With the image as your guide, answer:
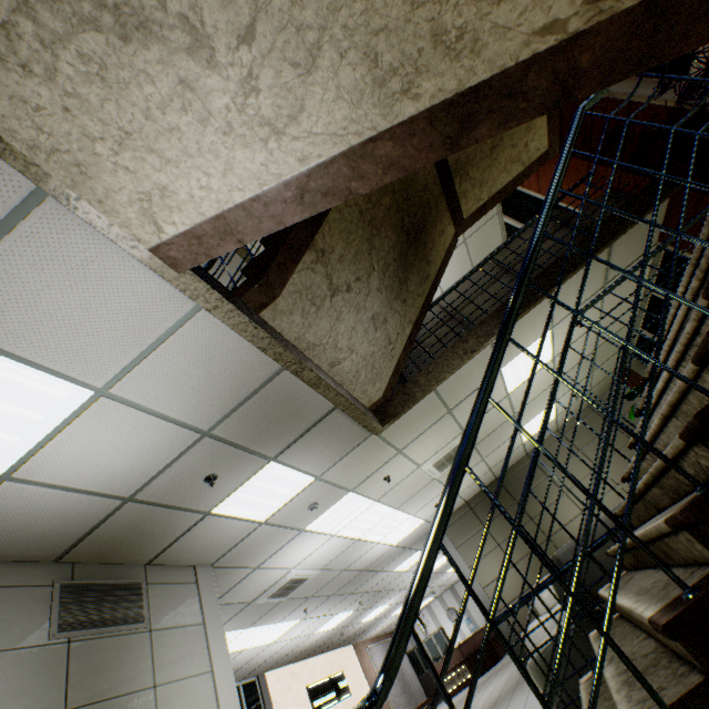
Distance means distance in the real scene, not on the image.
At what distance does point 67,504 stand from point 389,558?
321 inches

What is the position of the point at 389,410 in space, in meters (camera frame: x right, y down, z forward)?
(0.47, 0.75, 4.75)

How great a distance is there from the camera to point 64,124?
4.90ft

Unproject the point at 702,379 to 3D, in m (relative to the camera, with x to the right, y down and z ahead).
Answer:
(1.53, 0.11, 1.55)

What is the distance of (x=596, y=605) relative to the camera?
125 inches

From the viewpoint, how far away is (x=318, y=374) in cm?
345

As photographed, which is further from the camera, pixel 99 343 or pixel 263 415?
pixel 263 415

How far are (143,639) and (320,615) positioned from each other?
7274mm

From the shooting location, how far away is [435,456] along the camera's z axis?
6320mm

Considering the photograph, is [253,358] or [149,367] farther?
[253,358]

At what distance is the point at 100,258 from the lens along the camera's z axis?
2068 mm

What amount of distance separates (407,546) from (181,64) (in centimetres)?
1034

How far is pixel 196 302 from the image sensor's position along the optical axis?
2.42 metres

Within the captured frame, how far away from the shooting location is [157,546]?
4.10m

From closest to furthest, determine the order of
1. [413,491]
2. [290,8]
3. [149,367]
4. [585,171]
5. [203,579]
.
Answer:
[290,8] < [149,367] < [203,579] < [585,171] < [413,491]

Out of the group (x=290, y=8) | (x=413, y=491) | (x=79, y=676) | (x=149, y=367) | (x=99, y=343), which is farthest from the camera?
(x=413, y=491)

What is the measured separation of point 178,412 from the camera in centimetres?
304

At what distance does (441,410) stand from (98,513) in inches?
169

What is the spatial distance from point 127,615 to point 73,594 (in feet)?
1.94

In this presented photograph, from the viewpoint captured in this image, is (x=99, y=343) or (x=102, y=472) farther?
(x=102, y=472)

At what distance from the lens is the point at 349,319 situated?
3891mm

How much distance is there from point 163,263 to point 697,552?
2889 millimetres

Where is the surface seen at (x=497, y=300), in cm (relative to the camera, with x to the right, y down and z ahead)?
(206, -77, 510)
